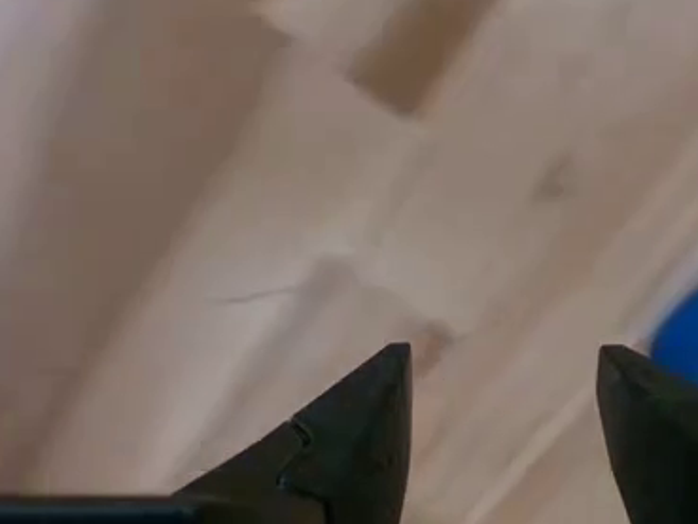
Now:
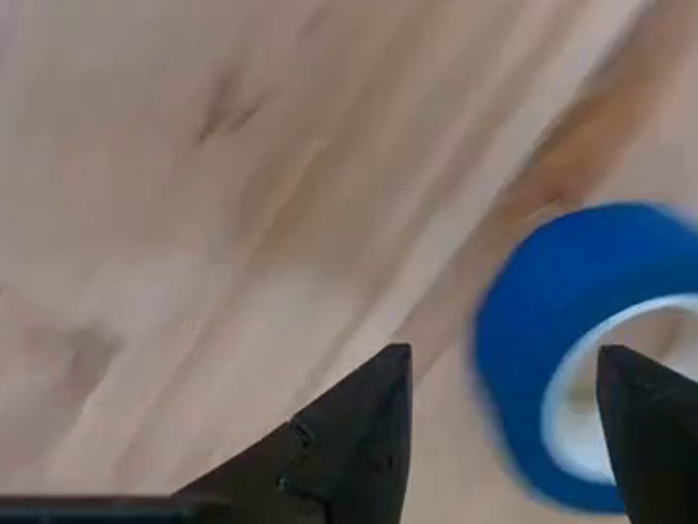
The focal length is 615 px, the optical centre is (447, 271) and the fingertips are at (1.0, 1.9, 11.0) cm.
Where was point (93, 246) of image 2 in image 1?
[459, 267]
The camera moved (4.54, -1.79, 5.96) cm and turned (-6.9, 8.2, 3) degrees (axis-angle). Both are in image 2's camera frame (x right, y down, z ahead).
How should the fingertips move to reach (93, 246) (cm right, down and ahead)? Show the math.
Same point in image 1: (459, 267)
Lens distortion: small
Without the rotation = (459, 267) rotated by (6.9, -8.2, -3) degrees = (368, 194)
Shift in x = 368 - 93 = 275 px
Pixels from centre = 368 - 447 = -79 px
Depth = (focal length * move right - pixels from centre * move ahead) / shift = (615 * 4.54 - (-79) * 5.96) / 275 = (2792.1 - (-470.84)) / 275 = 3262.94 / 275 = 11.9 cm
Right of the camera = (x - centre x) * depth / focal length = (93 - 447) * 11.9 / 615 = -6.8 cm
Down from the camera = (y - centre y) * depth / focal length = (246 - 271) * 11.9 / 615 = -0.5 cm
From the fingertips = (right, down, depth) - fingertips = (-6.8, -0.5, 11.9) - (1.0, 1.9, 11.0) = (-7.8, -2.4, 0.9) cm
If I closed now, would that point be between the fingertips? no
